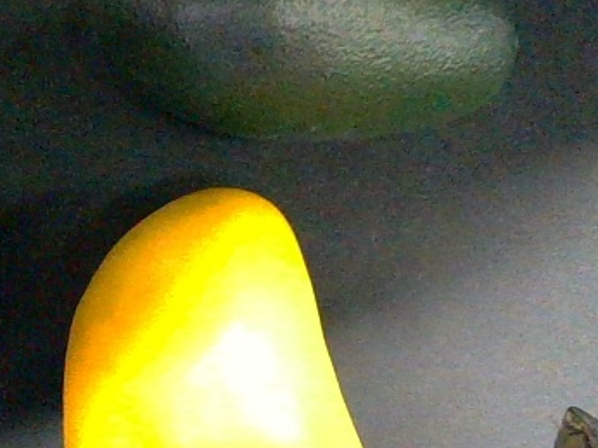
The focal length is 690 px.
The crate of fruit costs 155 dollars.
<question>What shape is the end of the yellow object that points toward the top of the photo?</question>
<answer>Rounded and tapered</answer>
<question>Report the depth value at the spot at column 246, row 296. Answer in a sentence.</question>
<answer>Looking through the camera, the spot at column 246, row 296 is about 5.1 in away.</answer>
<question>depth from camera for the spot at column 165, row 51
Answer in a sentence.</question>
<answer>Measured from the camera, the spot at column 165, row 51 is 5.7 in away.</answer>
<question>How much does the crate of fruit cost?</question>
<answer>The crate of fruit costs 155 dollars.</answer>
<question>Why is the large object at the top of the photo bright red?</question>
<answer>It isn't bright red; it is dark green.</answer>
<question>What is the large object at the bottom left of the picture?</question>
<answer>A yellow fruit, likely a mango</answer>
